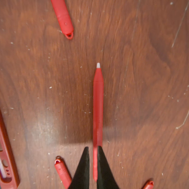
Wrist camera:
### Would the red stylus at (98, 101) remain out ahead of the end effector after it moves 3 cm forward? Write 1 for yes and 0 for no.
0

